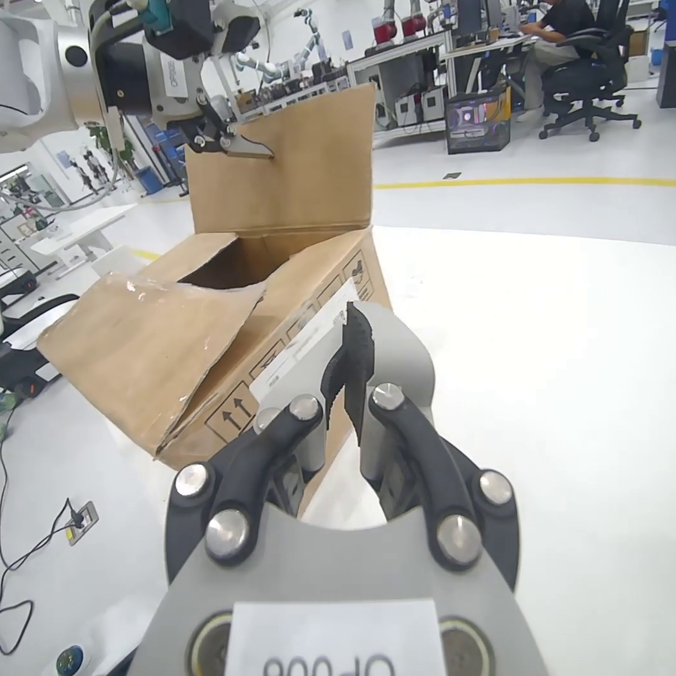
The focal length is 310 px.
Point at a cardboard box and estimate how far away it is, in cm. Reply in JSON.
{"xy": [169, 348], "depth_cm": 21.4}
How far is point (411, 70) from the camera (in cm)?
302.7
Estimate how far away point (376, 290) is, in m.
0.307
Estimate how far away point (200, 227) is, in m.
0.440
